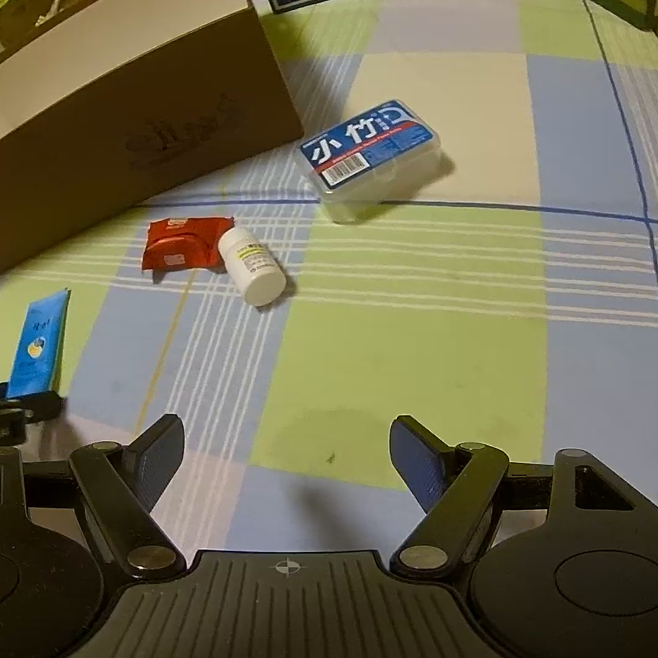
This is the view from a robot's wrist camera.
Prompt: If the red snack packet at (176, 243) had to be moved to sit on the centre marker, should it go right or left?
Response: right

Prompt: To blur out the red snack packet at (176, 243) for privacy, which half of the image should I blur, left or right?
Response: left

